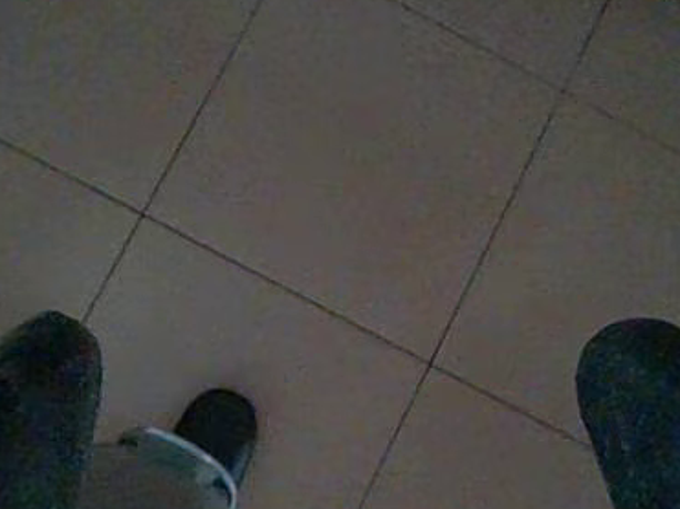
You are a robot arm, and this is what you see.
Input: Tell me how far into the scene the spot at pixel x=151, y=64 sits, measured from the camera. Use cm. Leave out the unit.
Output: 68
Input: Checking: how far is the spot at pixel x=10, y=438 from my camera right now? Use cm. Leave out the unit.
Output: 7
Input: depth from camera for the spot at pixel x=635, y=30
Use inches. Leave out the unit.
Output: 29
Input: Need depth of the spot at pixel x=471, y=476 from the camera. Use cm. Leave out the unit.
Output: 67
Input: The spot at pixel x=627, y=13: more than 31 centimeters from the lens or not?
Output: yes
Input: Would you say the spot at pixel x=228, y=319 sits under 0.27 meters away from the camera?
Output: no
